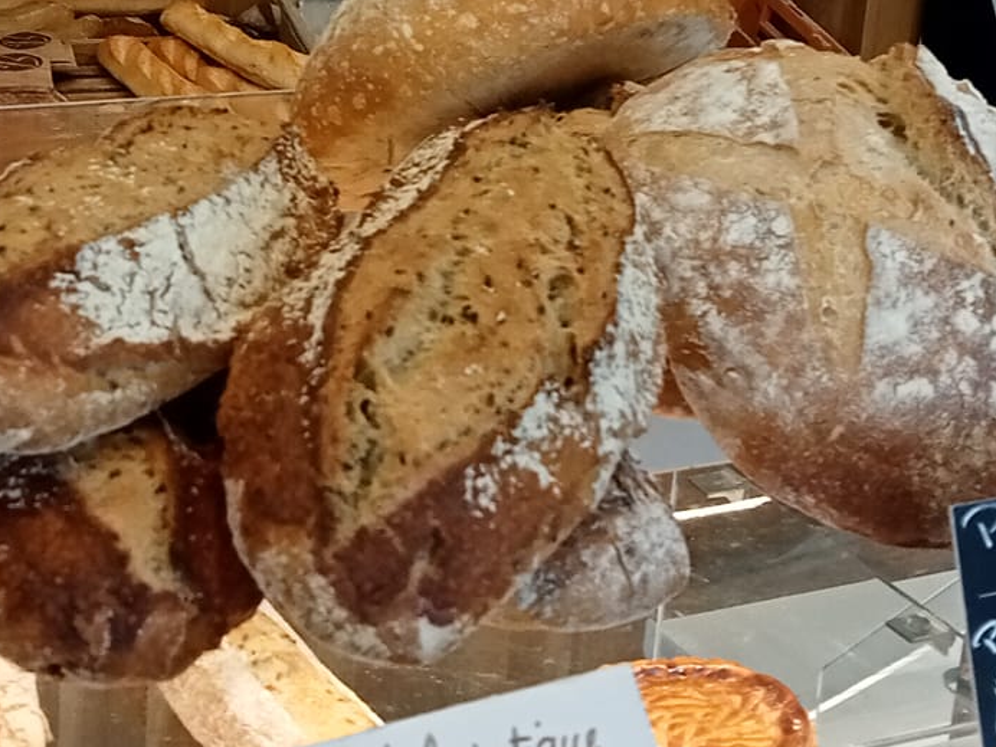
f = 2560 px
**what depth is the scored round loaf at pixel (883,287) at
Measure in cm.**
95.2 cm from the camera.

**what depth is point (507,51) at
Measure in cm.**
111.3 cm from the camera.

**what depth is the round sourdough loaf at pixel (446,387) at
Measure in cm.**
85.2 cm from the camera.

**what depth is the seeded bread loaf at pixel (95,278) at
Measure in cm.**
89.2 cm from the camera.

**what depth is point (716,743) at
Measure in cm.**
103.2 cm from the camera.

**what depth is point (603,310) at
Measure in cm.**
89.6 cm from the camera.

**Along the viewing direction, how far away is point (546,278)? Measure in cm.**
Approximately 89.4 cm.

